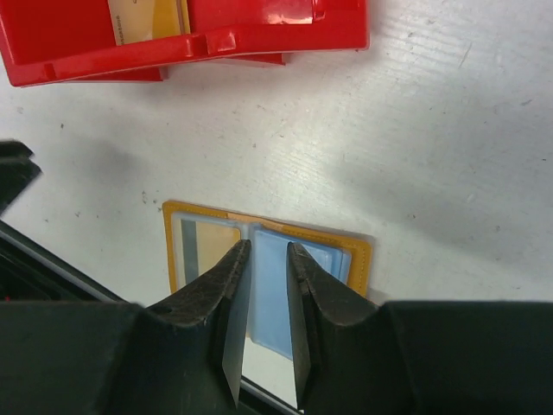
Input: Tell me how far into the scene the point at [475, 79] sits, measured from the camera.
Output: 16.3 centimetres
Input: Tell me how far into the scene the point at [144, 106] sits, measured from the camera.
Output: 24.6 centimetres
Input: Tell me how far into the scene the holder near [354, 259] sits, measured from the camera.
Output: 21.3 centimetres
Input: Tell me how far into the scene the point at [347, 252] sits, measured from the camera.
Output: 21.1 centimetres
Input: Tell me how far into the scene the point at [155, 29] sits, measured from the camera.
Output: 21.4 centimetres
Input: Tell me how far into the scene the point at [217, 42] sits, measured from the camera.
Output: 12.7 centimetres
